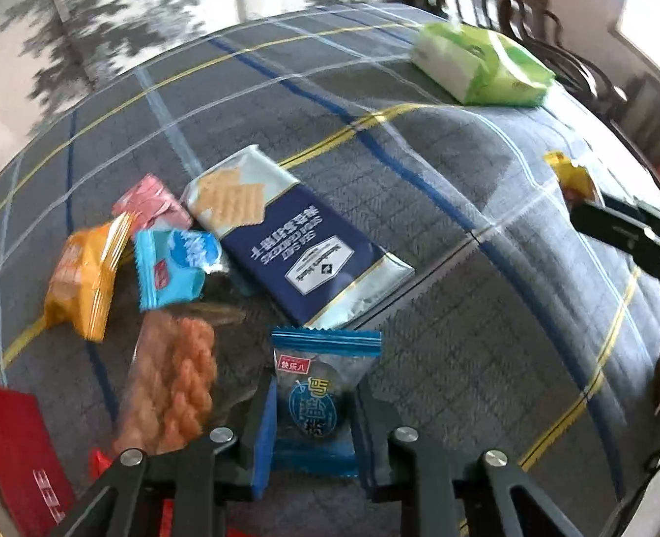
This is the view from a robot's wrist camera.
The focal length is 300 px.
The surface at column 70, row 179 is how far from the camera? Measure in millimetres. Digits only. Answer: 186
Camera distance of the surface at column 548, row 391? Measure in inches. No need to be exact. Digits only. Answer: 5
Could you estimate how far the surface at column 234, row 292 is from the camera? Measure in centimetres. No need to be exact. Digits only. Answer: 13
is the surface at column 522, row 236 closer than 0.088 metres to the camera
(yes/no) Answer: no
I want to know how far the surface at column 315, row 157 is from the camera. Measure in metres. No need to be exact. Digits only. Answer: 0.18
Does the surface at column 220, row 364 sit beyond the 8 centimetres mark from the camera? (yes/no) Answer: yes
